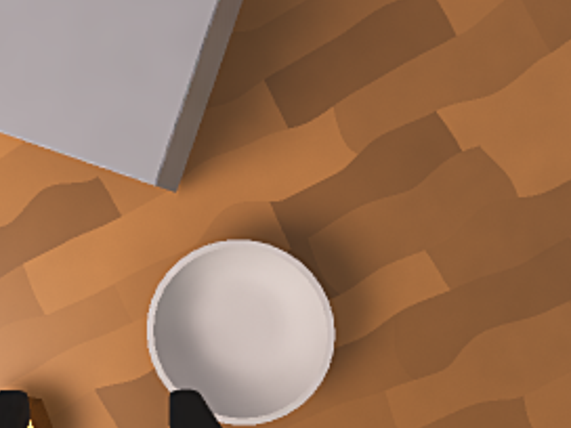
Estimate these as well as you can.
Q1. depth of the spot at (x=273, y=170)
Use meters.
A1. about 0.276 m

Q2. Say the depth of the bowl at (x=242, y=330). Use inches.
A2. about 10.7 in

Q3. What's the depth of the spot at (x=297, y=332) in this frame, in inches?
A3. about 10.6 in

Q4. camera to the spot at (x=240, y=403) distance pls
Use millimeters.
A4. about 260 mm

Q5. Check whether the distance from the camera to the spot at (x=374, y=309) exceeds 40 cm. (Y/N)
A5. N

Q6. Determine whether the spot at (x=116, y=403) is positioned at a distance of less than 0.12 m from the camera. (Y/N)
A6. N

